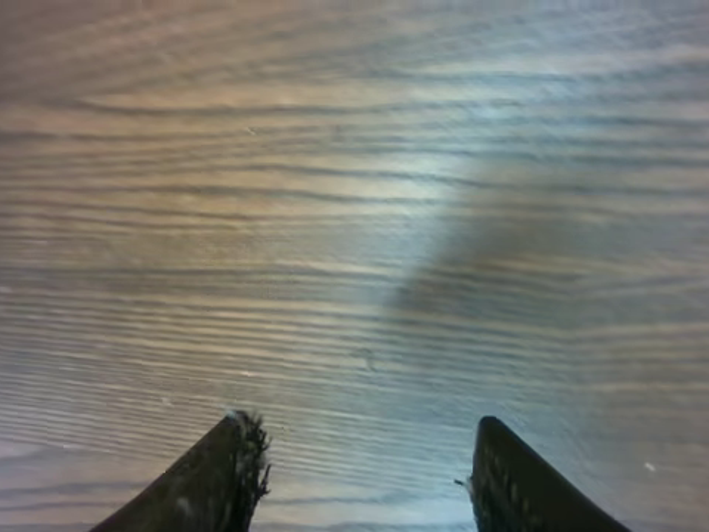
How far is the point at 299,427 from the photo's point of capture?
0.20 m

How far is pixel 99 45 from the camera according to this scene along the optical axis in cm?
20.1

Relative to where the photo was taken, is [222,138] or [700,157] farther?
[222,138]

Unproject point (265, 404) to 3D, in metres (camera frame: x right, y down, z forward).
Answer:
(-0.038, 0.059, 0.205)

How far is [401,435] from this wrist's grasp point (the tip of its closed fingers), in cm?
10.2

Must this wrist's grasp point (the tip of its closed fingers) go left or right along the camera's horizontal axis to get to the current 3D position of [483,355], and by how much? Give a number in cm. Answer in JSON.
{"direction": "right", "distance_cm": 4.4}

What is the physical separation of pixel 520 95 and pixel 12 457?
29.5cm

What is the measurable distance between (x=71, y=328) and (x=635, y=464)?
0.24 meters

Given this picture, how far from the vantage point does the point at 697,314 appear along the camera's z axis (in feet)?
0.50

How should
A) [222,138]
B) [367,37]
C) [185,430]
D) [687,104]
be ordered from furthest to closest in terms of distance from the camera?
[185,430]
[222,138]
[367,37]
[687,104]

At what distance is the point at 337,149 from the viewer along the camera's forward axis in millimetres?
179

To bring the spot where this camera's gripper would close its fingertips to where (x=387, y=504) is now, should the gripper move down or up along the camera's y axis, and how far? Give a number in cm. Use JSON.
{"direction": "down", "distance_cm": 6.4}

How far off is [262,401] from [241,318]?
37mm

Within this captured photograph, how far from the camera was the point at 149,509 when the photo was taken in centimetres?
6.2

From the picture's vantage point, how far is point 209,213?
19.8 cm

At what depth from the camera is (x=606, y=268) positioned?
15.9 centimetres

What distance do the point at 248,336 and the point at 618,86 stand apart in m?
0.16

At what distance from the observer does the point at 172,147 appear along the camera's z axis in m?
0.20

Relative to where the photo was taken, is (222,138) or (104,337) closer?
(222,138)

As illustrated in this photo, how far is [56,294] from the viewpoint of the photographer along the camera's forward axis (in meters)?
0.23

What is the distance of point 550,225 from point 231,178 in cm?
12.2

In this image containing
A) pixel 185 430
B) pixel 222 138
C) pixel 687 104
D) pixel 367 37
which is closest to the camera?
pixel 687 104

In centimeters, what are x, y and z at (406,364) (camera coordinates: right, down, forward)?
(2.1, 3.8, 18.5)

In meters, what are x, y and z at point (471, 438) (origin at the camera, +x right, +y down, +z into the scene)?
(0.045, 0.066, 0.182)

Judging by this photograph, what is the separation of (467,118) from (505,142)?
0.051 feet

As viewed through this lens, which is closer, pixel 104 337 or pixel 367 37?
pixel 367 37

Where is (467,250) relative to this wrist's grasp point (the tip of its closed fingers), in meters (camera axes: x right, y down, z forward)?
(0.037, -0.040, 0.077)
